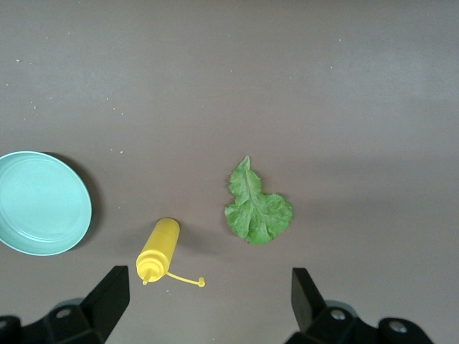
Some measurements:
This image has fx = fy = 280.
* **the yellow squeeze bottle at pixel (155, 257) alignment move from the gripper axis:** 9.2 centimeters to the left; 8.3 centimeters down
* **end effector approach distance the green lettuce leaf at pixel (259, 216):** 35.7 centimeters
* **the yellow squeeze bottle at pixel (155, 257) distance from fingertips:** 24.6 centimeters
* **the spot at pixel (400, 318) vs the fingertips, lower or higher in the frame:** Lower
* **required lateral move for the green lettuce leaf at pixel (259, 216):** Right
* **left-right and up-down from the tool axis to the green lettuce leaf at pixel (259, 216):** 6.7 centimeters to the right; 6.5 centimeters down
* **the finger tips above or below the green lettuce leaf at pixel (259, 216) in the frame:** Below
